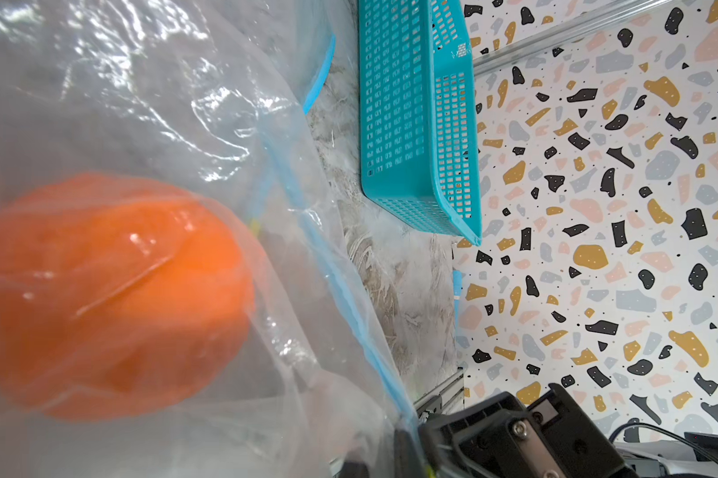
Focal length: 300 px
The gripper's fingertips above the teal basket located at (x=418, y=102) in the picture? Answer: No.
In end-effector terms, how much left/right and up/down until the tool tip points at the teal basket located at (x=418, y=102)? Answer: Right 3.5 cm / up 10.0 cm.
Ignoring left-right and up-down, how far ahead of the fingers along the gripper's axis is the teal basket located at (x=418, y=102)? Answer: 28.9 cm.
